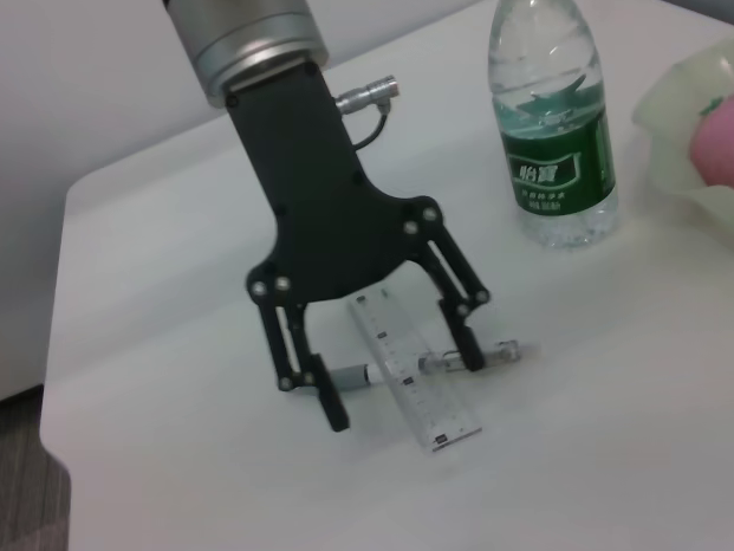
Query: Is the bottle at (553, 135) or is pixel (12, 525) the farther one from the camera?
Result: pixel (12, 525)
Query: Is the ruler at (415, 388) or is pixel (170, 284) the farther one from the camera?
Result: pixel (170, 284)
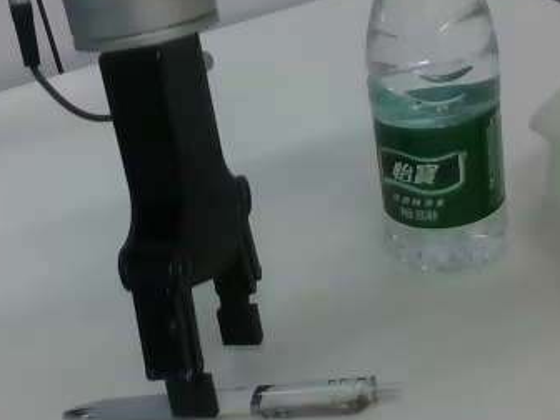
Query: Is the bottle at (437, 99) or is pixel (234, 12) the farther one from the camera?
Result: pixel (234, 12)
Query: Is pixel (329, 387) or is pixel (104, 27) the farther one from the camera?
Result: pixel (329, 387)
